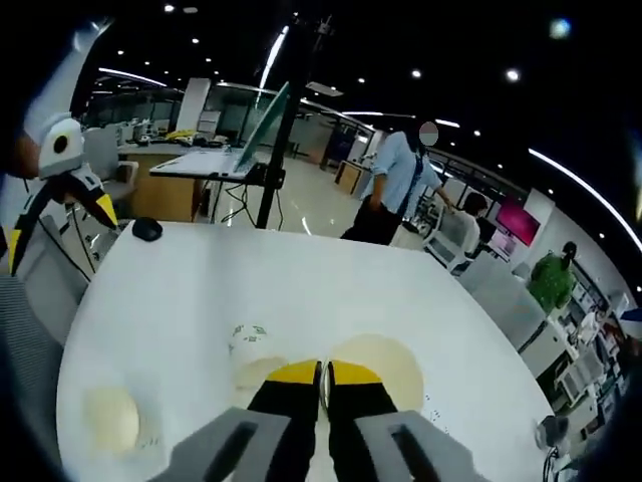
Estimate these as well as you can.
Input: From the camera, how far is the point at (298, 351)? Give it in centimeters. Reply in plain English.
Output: Along the camera's viewing axis, the point at (298, 351) is 31.0 cm out.
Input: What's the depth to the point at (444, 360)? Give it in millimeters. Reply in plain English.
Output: From the lens, the point at (444, 360) is about 384 mm away.
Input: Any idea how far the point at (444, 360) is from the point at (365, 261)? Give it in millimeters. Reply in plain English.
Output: From the point at (444, 360) to the point at (365, 261) it is 378 mm.
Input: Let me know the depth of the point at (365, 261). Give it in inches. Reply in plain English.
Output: The depth of the point at (365, 261) is 25.6 in.
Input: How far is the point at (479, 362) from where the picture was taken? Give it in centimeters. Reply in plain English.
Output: The distance between the lens and the point at (479, 362) is 41.0 cm.
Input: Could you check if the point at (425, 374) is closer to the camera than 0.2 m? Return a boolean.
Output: false
